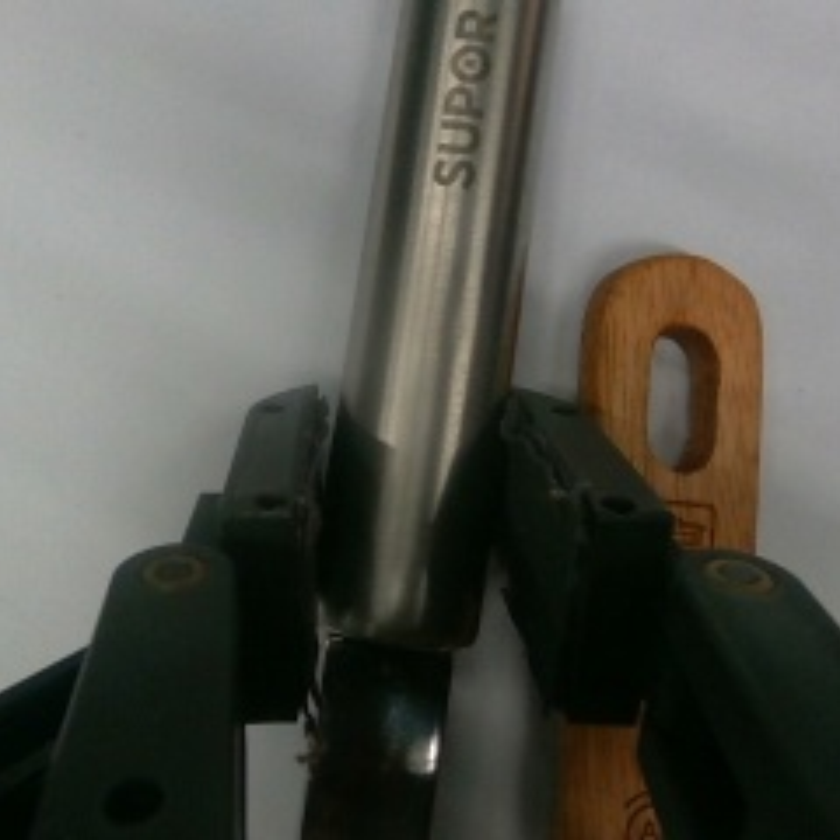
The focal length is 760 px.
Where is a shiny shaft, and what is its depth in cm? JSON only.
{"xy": [414, 453], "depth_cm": 8.6}
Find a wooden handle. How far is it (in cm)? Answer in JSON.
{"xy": [673, 299], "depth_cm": 10.5}
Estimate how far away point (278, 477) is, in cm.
7.8
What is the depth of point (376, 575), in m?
0.086
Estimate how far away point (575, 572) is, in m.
0.071
